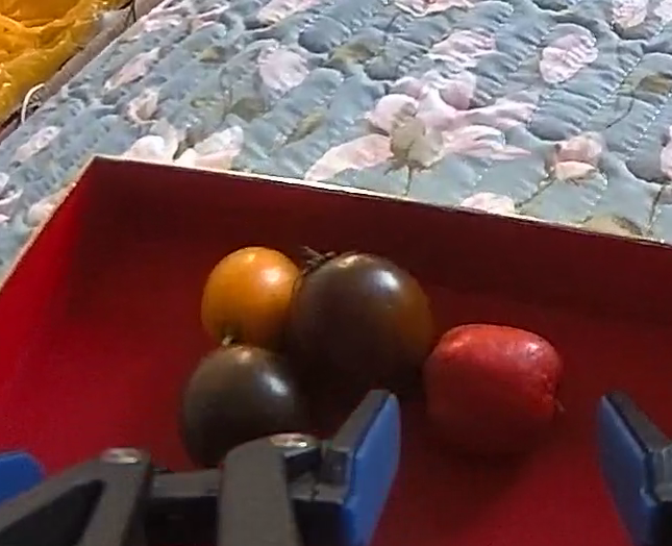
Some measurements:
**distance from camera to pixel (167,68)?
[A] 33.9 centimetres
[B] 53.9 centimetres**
A

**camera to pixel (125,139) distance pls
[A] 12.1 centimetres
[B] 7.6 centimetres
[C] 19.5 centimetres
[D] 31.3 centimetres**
D

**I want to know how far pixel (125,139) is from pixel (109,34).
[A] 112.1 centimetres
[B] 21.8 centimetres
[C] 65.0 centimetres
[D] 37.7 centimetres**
C

